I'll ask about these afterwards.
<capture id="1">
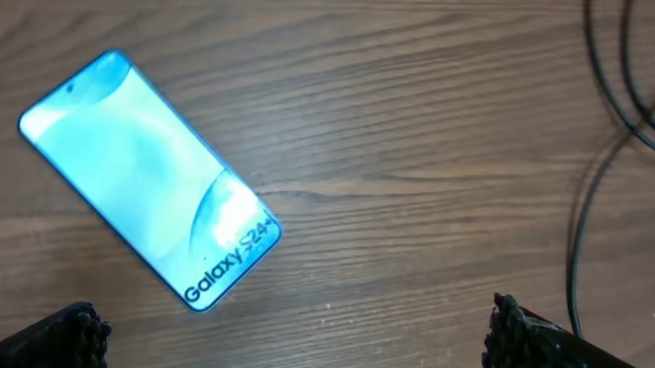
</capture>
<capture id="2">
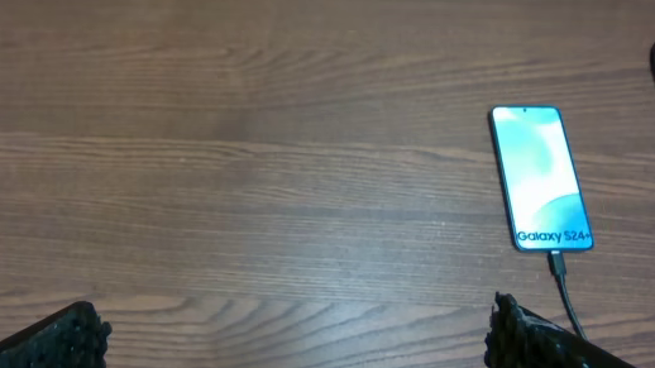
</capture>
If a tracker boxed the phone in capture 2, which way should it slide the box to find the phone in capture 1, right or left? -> left
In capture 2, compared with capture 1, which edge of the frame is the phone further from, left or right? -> left
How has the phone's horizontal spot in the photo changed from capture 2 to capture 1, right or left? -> left
